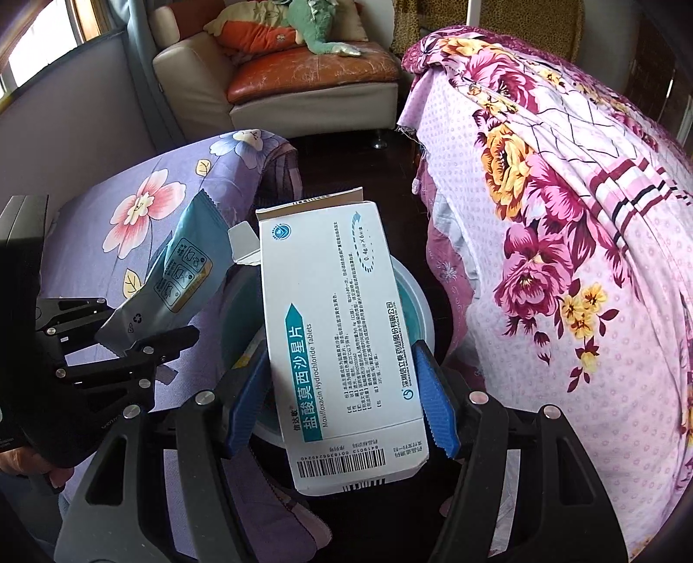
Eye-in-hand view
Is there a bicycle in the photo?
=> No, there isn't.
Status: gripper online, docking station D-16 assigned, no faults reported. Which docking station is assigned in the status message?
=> D-16
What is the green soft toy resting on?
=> The green soft toy is resting on the sofa in the background.
What distance is the surface at column 138, row 171 from the camera at?
=> 35.5 cm
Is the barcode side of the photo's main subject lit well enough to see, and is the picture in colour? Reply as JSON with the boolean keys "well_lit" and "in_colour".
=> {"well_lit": true, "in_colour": true}
The surface at column 211, row 351 is how far from the camera?
=> 21.4 cm
